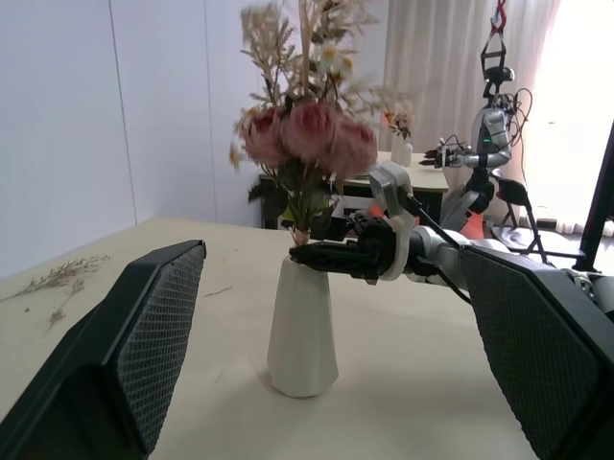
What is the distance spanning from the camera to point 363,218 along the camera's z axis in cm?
38.3

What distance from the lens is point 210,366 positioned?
0.44 metres

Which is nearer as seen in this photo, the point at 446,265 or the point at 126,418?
the point at 126,418

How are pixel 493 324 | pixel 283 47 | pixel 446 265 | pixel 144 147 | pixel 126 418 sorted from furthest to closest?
pixel 144 147 → pixel 446 265 → pixel 283 47 → pixel 493 324 → pixel 126 418

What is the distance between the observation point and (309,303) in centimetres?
37.0

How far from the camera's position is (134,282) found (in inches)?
2.87

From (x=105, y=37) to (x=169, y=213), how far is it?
0.42 m

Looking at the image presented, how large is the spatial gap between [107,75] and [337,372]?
0.73 metres

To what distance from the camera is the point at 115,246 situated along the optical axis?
2.595ft

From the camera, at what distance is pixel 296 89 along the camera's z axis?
1.013 feet

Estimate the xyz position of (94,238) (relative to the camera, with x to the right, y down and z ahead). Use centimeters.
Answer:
(-43.7, 1.5, 78.3)

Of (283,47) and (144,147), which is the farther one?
(144,147)

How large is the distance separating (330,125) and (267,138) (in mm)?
53

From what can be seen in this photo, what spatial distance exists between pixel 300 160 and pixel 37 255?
602 mm

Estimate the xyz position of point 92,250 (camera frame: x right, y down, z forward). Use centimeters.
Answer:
(-43.2, 4.1, 76.7)

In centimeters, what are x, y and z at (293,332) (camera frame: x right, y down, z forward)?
(-1.2, 10.1, 37.8)

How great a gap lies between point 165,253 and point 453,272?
353mm

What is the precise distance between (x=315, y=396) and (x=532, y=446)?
13.86 inches

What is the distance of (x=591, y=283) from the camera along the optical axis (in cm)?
36.2

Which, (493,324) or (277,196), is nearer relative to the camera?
(493,324)

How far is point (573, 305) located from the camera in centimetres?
6.7

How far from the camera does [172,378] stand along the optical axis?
7.8cm

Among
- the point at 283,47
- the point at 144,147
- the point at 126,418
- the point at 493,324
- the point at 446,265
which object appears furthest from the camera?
the point at 144,147
